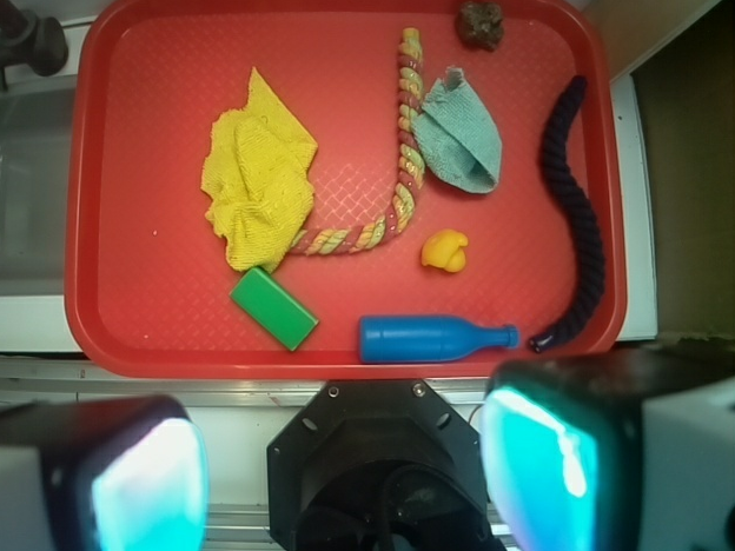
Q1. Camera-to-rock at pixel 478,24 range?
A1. 287 mm

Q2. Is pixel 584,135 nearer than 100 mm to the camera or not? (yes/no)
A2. No

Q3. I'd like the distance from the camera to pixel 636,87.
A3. 322 mm

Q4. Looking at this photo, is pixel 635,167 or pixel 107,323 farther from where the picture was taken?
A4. Pixel 635,167

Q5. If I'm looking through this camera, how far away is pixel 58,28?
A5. 273 mm

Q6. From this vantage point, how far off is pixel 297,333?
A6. 268 mm

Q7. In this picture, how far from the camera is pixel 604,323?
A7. 292 mm

